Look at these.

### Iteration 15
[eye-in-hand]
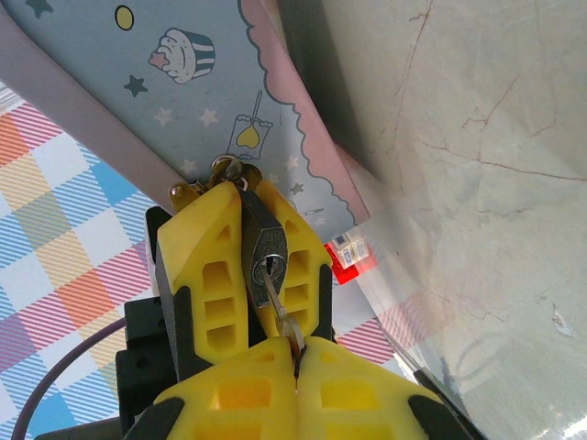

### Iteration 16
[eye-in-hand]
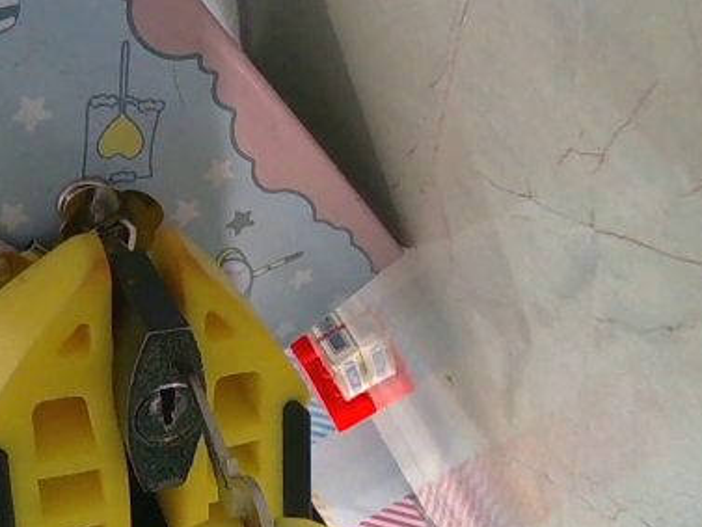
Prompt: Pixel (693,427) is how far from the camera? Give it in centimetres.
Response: 11.3 centimeters.

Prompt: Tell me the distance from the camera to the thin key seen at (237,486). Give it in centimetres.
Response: 9.0 centimeters.

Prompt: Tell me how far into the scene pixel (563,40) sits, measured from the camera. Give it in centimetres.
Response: 9.0 centimeters.

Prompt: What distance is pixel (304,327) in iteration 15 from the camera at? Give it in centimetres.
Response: 13.8 centimeters.

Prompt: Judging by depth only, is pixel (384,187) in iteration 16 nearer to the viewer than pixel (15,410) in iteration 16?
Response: No.

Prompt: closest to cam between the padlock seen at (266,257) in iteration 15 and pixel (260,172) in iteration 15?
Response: The padlock seen at (266,257) in iteration 15.

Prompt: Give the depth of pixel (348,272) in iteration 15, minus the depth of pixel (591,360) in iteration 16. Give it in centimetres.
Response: 37.8 centimeters.

